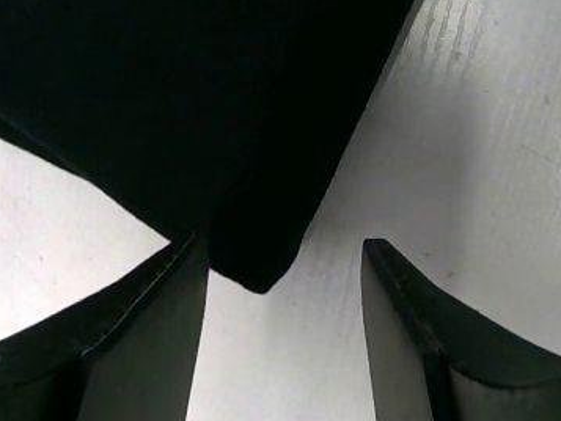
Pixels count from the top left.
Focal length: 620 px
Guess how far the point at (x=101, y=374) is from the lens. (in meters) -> 0.078 meters
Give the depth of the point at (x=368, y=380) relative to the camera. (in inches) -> 7.4 inches
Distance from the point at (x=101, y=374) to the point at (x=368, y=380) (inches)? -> 4.9 inches
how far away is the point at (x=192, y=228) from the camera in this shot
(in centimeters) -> 18.4 centimeters
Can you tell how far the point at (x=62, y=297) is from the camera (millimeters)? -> 221 millimeters
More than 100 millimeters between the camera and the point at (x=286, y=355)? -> Yep
